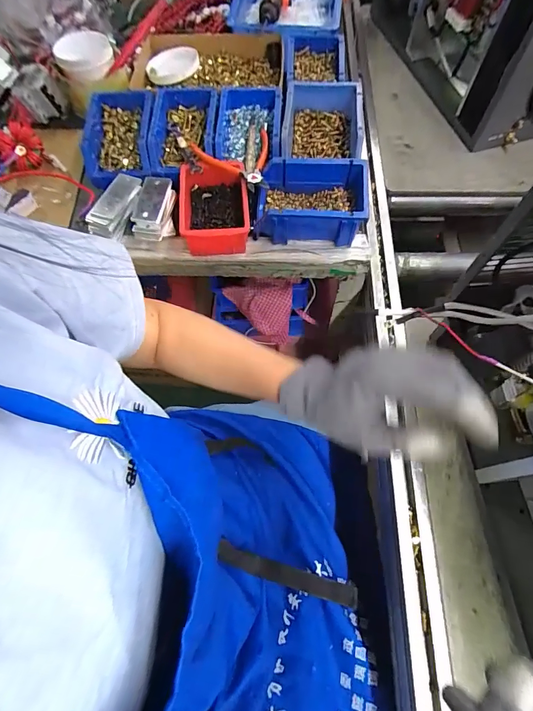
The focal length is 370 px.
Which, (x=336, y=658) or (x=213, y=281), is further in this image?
(x=213, y=281)

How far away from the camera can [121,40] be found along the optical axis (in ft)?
2.633

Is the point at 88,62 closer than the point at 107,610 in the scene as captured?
No

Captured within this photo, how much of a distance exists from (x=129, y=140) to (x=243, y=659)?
0.774m

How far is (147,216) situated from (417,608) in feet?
1.981

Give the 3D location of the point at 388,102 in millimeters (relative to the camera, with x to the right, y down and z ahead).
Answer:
(243, -504, 744)

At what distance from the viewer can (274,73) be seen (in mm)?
707

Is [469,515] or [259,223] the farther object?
[259,223]

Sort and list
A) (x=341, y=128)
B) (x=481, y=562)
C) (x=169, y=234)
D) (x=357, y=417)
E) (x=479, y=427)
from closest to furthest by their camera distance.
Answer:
(x=479, y=427)
(x=357, y=417)
(x=481, y=562)
(x=169, y=234)
(x=341, y=128)

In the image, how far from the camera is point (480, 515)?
44.4 cm

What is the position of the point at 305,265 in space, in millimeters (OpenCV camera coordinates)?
(58, -136, 563)

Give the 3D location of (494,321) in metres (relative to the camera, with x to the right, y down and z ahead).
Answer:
(0.254, -0.037, 0.416)

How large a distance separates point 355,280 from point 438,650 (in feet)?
1.545

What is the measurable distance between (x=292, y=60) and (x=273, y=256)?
40.4 cm

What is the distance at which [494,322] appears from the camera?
1.369 feet

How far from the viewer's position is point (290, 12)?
77.1 centimetres

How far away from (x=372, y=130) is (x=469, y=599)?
76.3 centimetres

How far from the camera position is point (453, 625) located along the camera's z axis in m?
0.400

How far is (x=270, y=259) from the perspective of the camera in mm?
557

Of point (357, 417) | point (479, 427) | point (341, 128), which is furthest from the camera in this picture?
point (341, 128)

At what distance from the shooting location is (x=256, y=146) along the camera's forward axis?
615mm

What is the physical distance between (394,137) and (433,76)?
19.5 cm

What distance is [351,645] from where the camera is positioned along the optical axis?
467mm
